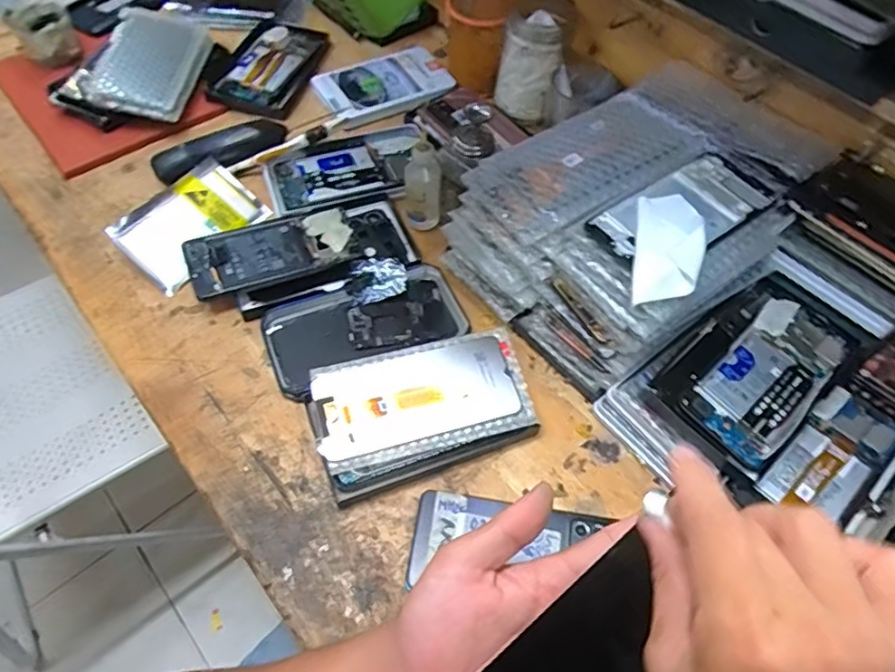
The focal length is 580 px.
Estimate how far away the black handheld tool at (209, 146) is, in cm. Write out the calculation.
Edge pixels: (153, 170), (286, 127)
Real span across the line of sight ≈ 15.1 cm
Apparent span = sqrt((286 - 153)^2 + (170 - 127)^2) = 140 px
Distance from the camera = focal length * real span / apparent span = 580 * 15.1 / 140 = 62.6 cm
